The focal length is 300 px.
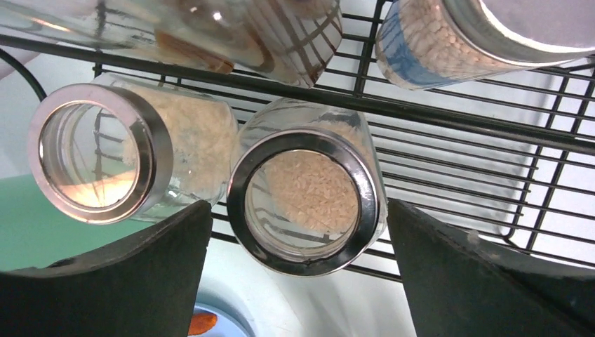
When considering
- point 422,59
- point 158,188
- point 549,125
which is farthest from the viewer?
point 549,125

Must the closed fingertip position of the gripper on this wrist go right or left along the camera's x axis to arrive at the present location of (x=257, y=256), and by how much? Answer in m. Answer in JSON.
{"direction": "left", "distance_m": 0.019}

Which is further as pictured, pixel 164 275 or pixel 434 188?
pixel 434 188

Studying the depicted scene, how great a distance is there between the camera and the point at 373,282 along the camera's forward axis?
39.9 cm

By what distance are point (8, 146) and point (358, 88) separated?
501 millimetres

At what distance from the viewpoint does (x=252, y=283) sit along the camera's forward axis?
0.423m

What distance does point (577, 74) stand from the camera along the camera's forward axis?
31.9 centimetres

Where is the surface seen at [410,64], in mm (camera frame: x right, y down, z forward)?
(51, -49, 139)

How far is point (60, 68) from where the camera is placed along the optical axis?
400mm

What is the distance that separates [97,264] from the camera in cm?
6.9

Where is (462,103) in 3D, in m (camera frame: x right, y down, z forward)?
(0.185, -0.075, 0.340)

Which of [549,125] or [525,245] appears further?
[525,245]

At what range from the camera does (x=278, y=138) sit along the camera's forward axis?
0.415 feet

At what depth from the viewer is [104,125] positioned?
14.6 centimetres

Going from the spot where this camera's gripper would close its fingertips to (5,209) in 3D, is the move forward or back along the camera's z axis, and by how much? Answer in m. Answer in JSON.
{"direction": "forward", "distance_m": 0.067}

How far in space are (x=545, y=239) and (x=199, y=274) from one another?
1.351ft

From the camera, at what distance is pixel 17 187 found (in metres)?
0.241

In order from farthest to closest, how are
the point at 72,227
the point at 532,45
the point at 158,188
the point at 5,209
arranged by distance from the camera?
1. the point at 72,227
2. the point at 5,209
3. the point at 158,188
4. the point at 532,45

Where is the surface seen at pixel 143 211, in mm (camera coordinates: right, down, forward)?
(-78, 21, 150)

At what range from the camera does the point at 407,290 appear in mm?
123

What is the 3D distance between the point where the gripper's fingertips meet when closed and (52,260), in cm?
21.5

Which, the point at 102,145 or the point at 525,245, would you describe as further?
the point at 525,245

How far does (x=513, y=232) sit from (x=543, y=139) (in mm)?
300

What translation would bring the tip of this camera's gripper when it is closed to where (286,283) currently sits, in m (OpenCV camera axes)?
(-0.018, 0.140, 0.267)

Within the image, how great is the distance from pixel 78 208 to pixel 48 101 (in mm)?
52

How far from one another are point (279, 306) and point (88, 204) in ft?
1.104

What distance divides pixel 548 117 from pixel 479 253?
0.351 m
